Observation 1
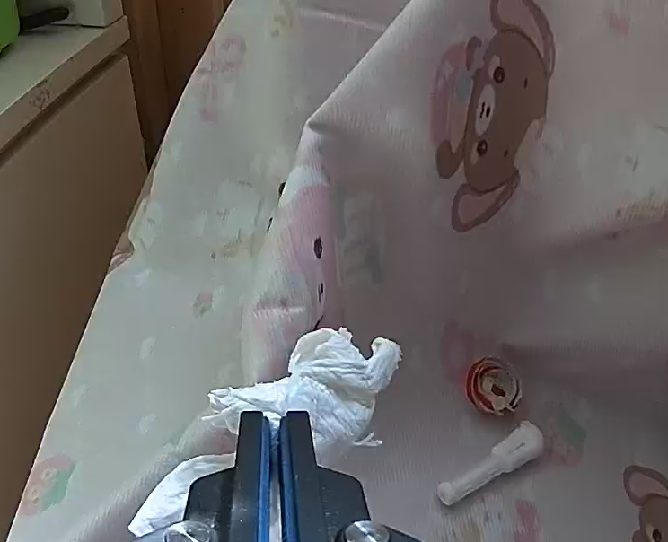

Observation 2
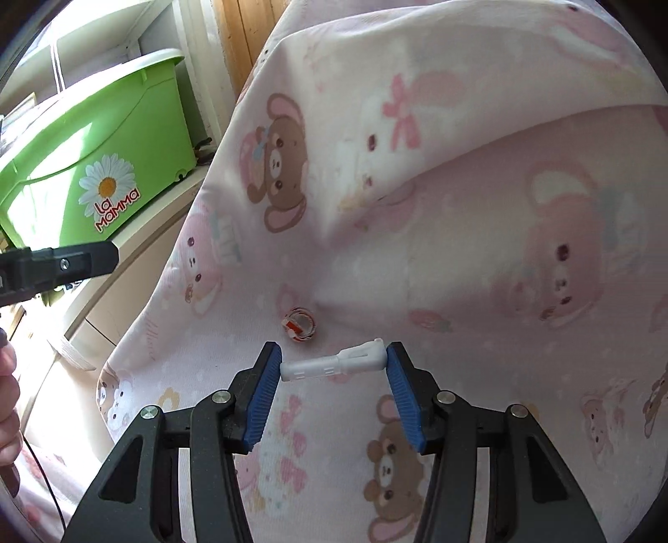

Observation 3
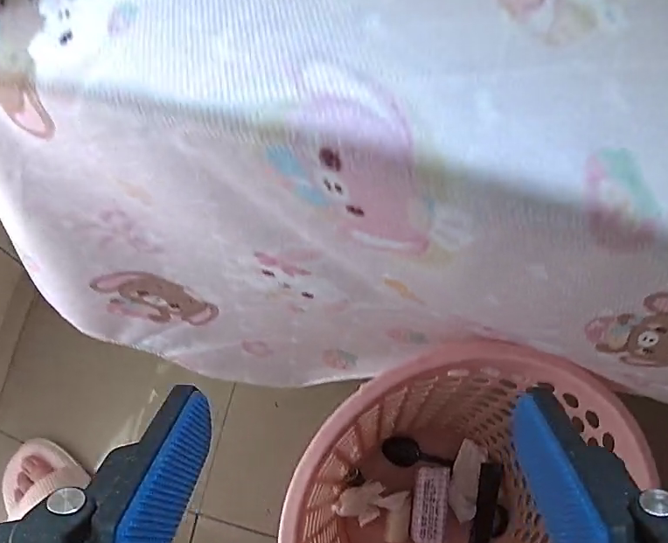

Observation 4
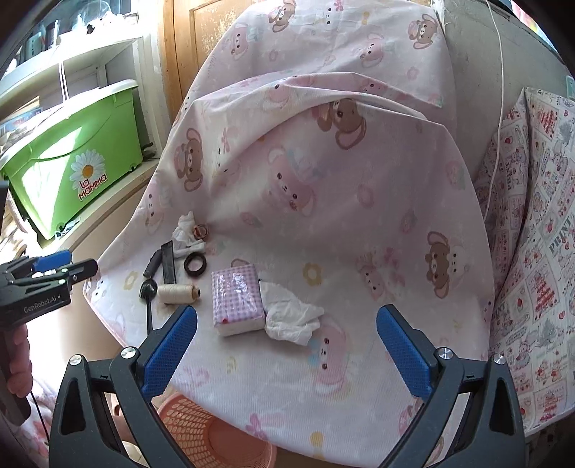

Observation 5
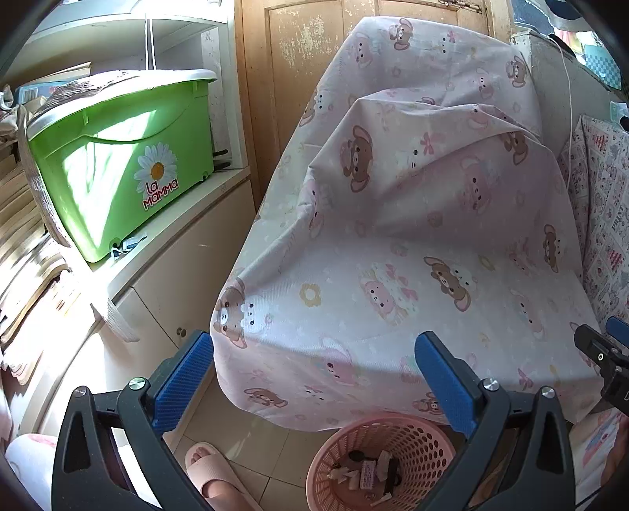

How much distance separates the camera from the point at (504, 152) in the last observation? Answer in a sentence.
From the look of it, the point at (504, 152) in the last observation is 22.0 centimetres from the camera.
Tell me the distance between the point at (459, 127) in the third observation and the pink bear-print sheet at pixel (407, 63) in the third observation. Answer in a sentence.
The straight-line distance between the point at (459, 127) in the third observation and the pink bear-print sheet at pixel (407, 63) in the third observation is 2.4 centimetres.
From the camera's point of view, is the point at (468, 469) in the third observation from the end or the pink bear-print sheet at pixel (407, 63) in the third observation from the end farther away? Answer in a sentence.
Of the pair the pink bear-print sheet at pixel (407, 63) in the third observation from the end and the point at (468, 469) in the third observation from the end, the one farther out is the point at (468, 469) in the third observation from the end.
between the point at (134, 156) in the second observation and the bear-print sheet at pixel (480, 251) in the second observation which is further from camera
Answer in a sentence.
Given the point at (134, 156) in the second observation and the bear-print sheet at pixel (480, 251) in the second observation, the farther one from the lens is the point at (134, 156) in the second observation.
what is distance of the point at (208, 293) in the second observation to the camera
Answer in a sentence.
The point at (208, 293) in the second observation lies at roughly 19.3 centimetres from the camera.
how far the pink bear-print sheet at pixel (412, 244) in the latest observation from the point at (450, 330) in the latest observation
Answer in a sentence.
Measured in 3D, the distance from the pink bear-print sheet at pixel (412, 244) in the latest observation to the point at (450, 330) in the latest observation is 15.3 centimetres.
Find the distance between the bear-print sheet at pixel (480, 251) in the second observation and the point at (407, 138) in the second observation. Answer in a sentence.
Taking depth into account, the bear-print sheet at pixel (480, 251) in the second observation and the point at (407, 138) in the second observation are 5.6 centimetres apart.
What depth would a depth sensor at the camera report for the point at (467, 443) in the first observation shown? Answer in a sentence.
The depth of the point at (467, 443) in the first observation shown is 22.3 centimetres.
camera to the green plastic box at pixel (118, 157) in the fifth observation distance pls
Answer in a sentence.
The green plastic box at pixel (118, 157) in the fifth observation appears at a camera distance of 26.6 centimetres.
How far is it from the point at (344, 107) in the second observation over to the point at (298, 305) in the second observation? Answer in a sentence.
The straight-line distance between the point at (344, 107) in the second observation and the point at (298, 305) in the second observation is 14.4 centimetres.
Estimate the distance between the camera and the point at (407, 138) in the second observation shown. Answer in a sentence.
The point at (407, 138) in the second observation shown sits 8.1 centimetres from the camera.
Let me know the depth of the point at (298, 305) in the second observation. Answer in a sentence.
The z-distance from the camera to the point at (298, 305) in the second observation is 19.8 centimetres.
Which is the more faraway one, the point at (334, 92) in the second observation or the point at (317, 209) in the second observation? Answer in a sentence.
Checking the point at (334, 92) in the second observation against the point at (317, 209) in the second observation, the farther from the camera turns out to be the point at (317, 209) in the second observation.
